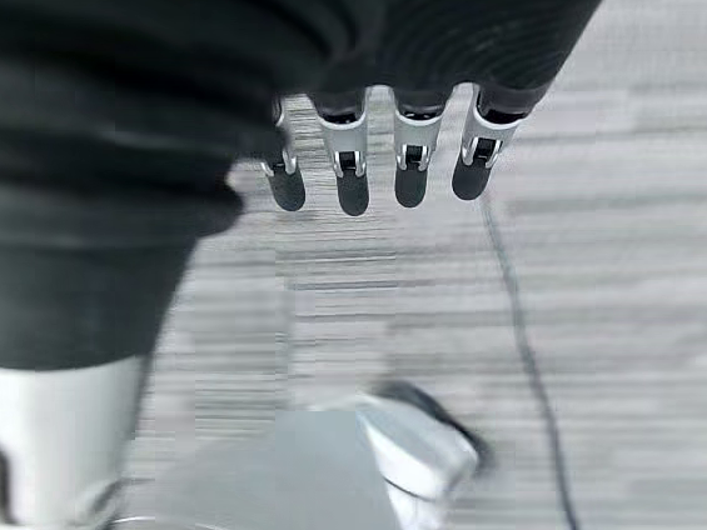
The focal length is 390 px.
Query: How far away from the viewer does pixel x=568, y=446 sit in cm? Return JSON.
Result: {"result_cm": 58.0}
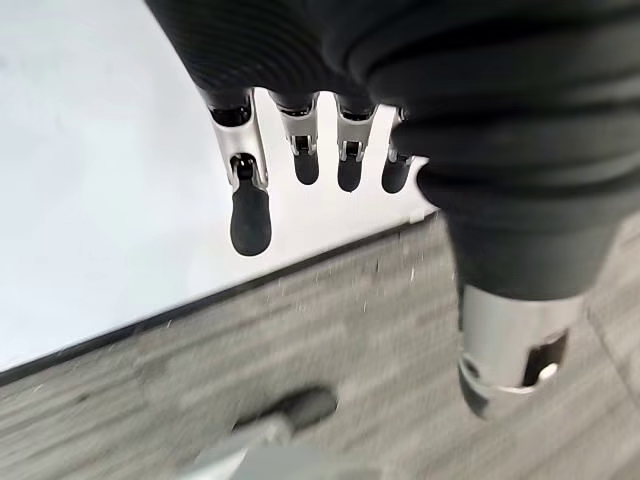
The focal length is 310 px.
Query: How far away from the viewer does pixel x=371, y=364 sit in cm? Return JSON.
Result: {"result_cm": 59.6}
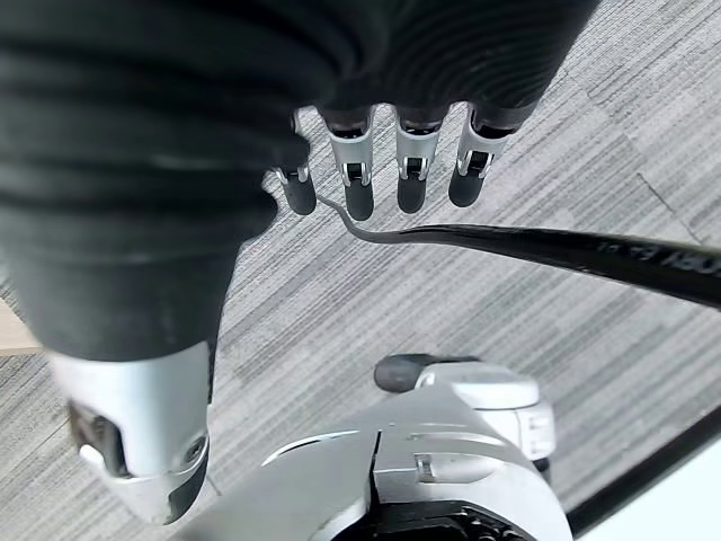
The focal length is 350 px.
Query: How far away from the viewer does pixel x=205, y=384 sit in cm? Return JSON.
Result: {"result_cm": 8.1}
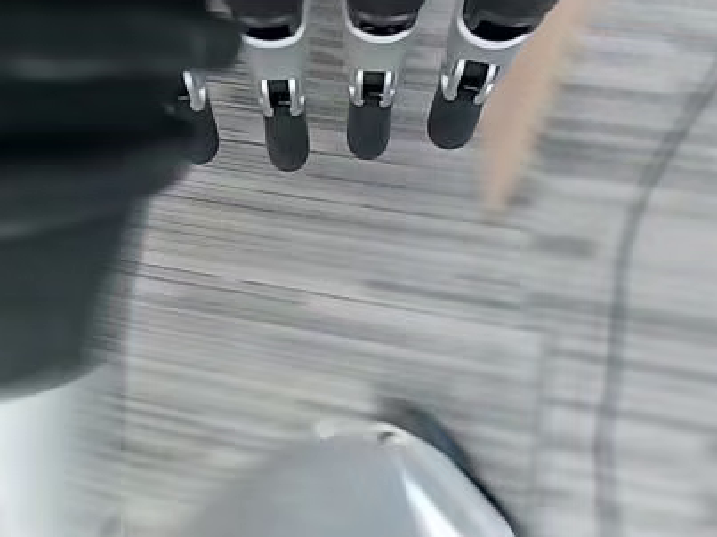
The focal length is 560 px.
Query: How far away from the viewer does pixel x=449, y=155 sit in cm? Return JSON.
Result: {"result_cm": 69.9}
